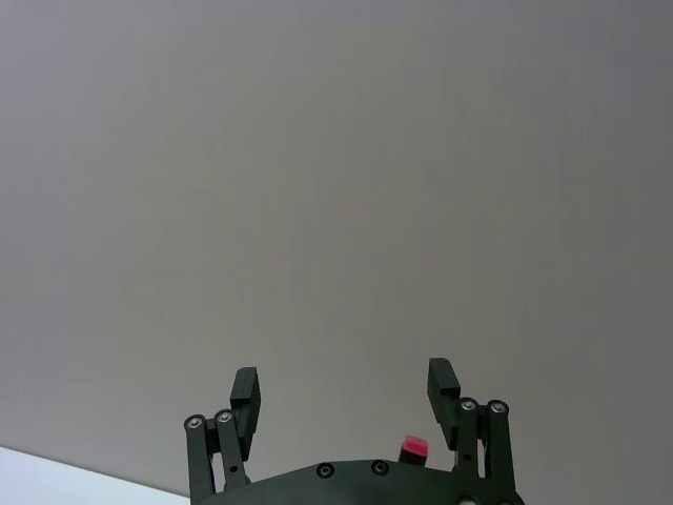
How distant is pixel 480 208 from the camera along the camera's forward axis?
0.767 ft

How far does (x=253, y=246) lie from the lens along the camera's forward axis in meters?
0.300

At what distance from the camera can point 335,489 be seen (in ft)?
0.322

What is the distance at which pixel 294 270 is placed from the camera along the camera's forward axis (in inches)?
11.47

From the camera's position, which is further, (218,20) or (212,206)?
(212,206)

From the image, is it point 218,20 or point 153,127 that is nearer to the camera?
point 218,20

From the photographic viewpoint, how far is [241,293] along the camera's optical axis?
31.4 cm

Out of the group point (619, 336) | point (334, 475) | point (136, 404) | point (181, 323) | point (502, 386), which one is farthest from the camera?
point (136, 404)

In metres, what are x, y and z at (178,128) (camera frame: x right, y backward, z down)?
(-0.114, -0.300, -0.090)

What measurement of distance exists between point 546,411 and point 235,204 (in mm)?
242

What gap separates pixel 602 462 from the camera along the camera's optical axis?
23.9 centimetres

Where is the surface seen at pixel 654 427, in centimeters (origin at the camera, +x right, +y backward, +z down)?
(17.4, -22.4, 9.5)

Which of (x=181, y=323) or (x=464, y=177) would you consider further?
(x=181, y=323)

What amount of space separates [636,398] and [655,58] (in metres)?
0.173

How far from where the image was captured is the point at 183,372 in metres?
0.359

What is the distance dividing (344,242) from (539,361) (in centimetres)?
13.7

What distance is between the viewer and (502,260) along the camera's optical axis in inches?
9.27

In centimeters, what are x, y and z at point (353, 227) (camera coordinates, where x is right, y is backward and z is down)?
(1.2, -26.6, -1.6)

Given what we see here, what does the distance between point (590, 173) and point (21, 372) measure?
1.794 feet

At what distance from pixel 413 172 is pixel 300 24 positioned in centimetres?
11.1

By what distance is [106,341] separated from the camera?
38.6 centimetres

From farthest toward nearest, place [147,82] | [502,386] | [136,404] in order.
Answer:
[136,404], [147,82], [502,386]

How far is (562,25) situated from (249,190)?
0.204 metres
